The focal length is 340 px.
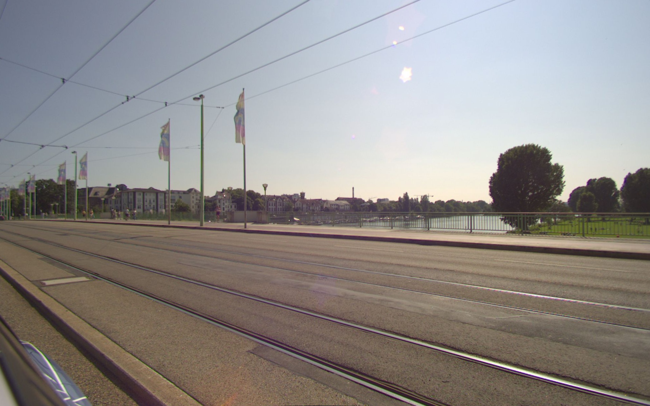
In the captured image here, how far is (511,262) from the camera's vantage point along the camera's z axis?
930 cm

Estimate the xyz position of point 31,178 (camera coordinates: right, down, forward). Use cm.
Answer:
(-6778, -530, 7936)

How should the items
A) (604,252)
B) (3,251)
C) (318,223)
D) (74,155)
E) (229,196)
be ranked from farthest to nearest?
1. (74,155)
2. (229,196)
3. (318,223)
4. (3,251)
5. (604,252)

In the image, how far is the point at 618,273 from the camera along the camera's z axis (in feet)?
24.3

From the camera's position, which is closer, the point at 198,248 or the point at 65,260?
the point at 65,260

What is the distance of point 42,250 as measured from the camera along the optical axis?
12.3 m

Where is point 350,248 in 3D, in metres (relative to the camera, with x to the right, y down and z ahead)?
(1.16, 1.74, 12.86)

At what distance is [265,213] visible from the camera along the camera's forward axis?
2976 cm

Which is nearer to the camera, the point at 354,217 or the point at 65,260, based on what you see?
the point at 65,260

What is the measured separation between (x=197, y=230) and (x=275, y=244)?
15072mm

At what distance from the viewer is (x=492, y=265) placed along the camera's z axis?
28.3 ft

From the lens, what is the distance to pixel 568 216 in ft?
51.5

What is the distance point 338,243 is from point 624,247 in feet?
33.1

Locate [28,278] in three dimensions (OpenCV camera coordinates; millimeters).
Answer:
(-6022, 1545, 6985)

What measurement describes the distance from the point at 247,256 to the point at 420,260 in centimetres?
500

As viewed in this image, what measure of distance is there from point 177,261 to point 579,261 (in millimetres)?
11212

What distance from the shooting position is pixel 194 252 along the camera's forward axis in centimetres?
1119

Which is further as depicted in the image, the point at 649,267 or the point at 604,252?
the point at 604,252

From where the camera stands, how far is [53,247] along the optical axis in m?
13.3

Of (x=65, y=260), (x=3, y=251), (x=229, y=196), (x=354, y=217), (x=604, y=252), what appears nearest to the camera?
(x=65, y=260)

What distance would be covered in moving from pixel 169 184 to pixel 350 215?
1874 cm

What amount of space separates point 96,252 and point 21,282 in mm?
5193

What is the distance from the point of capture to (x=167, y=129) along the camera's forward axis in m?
32.3
